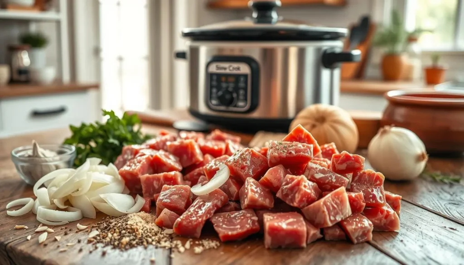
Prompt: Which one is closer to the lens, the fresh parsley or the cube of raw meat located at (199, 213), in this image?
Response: The cube of raw meat

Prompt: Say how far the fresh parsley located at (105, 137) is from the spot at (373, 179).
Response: Approx. 39 cm

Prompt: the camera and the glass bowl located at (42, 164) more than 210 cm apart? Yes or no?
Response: No

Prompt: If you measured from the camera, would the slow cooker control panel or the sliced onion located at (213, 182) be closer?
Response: The sliced onion

